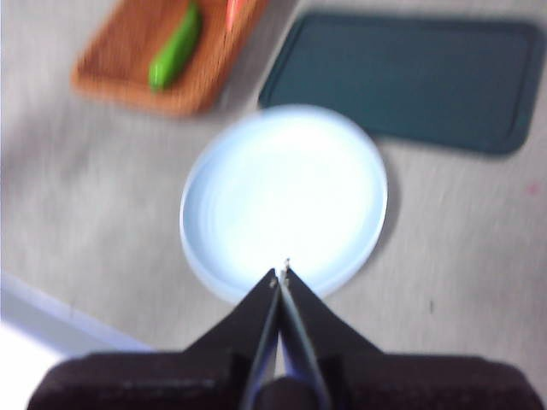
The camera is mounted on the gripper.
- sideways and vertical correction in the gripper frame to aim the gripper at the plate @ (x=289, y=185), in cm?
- Aligning the claw with the plate @ (x=289, y=185) in the gripper's frame takes 1 centimeter right and 5 centimeters down.
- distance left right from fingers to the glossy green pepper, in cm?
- About 13 centimeters left.
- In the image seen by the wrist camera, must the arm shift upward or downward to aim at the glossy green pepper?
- It has to go up to point at the glossy green pepper.
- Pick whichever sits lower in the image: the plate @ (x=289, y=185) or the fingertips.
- The fingertips are lower in the image.
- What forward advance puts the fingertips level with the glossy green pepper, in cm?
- Estimated 38 centimeters.
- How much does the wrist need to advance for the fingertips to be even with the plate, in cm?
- Close to 26 centimeters.
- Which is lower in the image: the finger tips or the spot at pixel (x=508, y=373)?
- In the image, the spot at pixel (x=508, y=373) appears lower than the finger tips.
